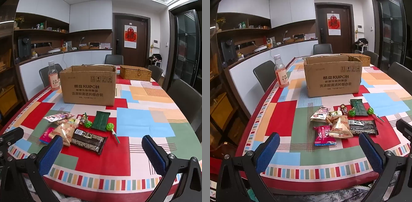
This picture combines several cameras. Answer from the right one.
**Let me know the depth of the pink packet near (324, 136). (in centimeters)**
Roughly 23.1 centimeters

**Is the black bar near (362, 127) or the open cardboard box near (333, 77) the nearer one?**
The black bar

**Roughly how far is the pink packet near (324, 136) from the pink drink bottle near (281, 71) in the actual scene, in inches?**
Roughly 16.1 inches

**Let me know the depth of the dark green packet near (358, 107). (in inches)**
Roughly 12.6 inches

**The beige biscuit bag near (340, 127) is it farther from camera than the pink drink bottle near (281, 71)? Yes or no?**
No

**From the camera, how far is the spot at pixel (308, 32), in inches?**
Roughly 75.2 inches

